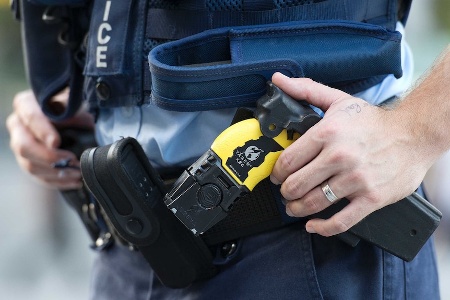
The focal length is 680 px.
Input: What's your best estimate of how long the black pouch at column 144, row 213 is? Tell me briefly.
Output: Best guess, 14.5 cm.
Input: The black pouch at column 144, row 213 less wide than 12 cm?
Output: yep
